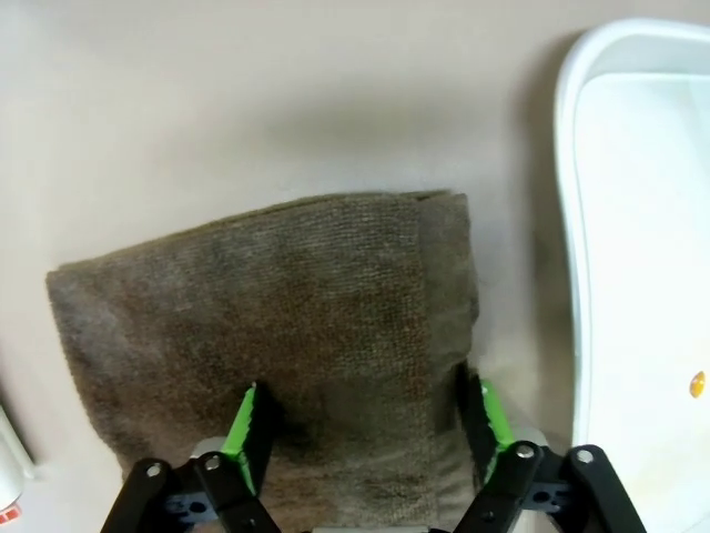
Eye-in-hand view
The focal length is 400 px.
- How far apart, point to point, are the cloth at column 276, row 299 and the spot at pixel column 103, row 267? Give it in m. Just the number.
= 0.071
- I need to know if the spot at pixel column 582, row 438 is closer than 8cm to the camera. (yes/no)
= No
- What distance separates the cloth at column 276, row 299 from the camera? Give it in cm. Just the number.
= 13.1
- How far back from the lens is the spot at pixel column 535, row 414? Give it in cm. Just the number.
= 15.7
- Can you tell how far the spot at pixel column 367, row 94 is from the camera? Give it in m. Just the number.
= 0.127
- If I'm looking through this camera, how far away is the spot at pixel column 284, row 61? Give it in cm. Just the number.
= 12.3
